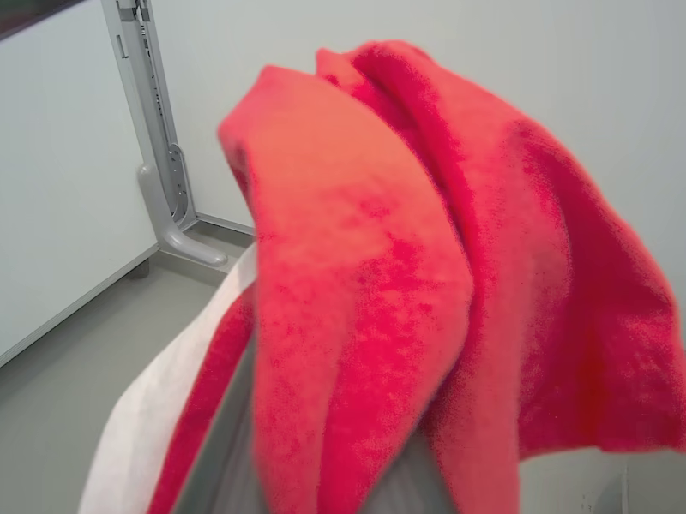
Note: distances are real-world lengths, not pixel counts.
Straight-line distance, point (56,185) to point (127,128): 0.16 metres.
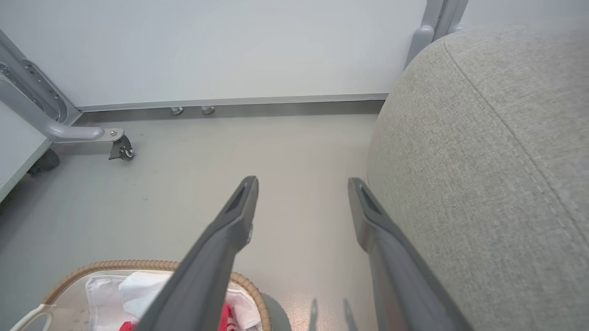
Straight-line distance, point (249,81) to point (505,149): 0.56 metres.
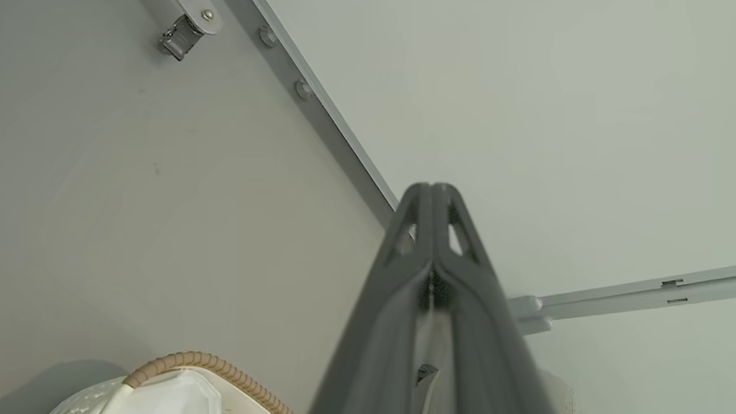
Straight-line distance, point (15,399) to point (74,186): 0.18 metres.
